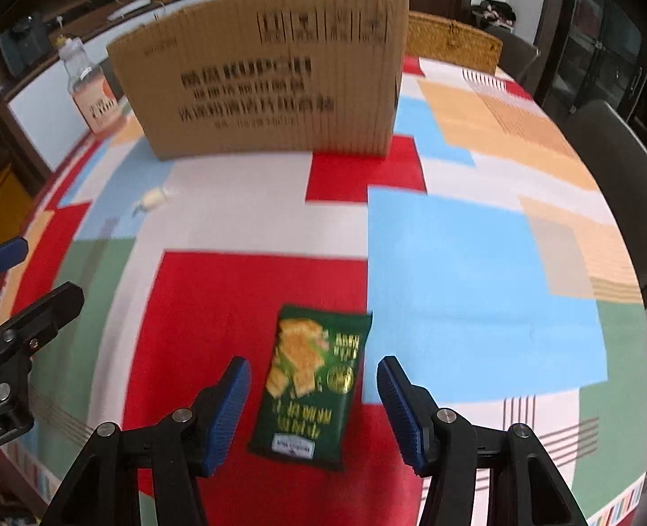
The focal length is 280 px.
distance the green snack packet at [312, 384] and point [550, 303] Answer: Roughly 0.191 meters
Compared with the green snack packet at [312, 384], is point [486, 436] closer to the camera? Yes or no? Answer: Yes
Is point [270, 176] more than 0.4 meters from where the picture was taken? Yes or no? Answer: No
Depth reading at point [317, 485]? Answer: Roughly 0.112 meters
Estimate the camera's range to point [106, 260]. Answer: Roughly 0.191 meters
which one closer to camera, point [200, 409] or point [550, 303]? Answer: Point [200, 409]
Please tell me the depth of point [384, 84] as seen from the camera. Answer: Roughly 0.166 meters
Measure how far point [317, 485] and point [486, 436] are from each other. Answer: Roughly 0.097 meters
